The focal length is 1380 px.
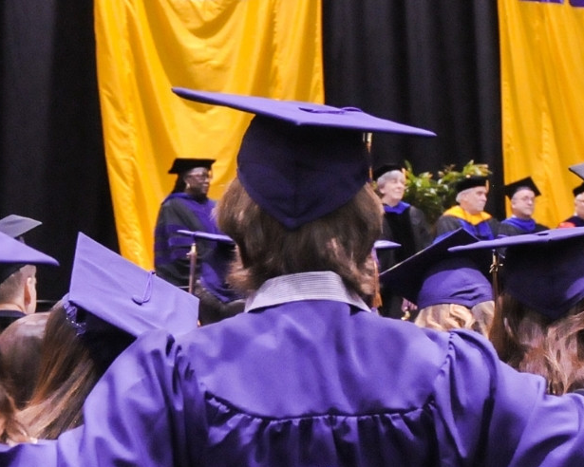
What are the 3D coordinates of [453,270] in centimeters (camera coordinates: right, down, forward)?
(49, 11, 420)

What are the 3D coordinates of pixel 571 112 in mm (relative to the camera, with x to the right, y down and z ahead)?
(2332, -1012, 11483)

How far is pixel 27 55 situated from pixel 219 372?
994 centimetres

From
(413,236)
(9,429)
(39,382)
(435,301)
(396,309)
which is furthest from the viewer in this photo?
(413,236)

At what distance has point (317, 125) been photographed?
1984 mm

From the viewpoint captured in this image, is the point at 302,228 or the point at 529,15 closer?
the point at 302,228

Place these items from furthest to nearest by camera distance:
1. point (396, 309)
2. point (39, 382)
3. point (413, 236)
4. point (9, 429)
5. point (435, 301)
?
point (413, 236) → point (396, 309) → point (435, 301) → point (39, 382) → point (9, 429)

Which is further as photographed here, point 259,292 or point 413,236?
point 413,236

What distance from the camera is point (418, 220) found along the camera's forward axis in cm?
1086

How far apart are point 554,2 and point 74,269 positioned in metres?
9.48

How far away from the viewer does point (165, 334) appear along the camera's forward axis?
193 centimetres

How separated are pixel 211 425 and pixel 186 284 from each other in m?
8.33

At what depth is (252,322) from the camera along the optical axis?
6.34 feet

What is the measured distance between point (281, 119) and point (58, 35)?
996 centimetres

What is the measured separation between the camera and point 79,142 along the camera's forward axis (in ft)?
38.3

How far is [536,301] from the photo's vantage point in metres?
3.23

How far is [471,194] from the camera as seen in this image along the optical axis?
10974mm

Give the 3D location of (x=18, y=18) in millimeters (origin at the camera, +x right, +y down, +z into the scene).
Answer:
(-2205, -1730, 11493)

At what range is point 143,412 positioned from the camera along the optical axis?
1815 mm

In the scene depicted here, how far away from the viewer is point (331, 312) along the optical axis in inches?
76.1

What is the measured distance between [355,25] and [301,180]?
395 inches

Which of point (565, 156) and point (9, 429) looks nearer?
point (9, 429)

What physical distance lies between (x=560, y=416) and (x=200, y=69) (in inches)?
371
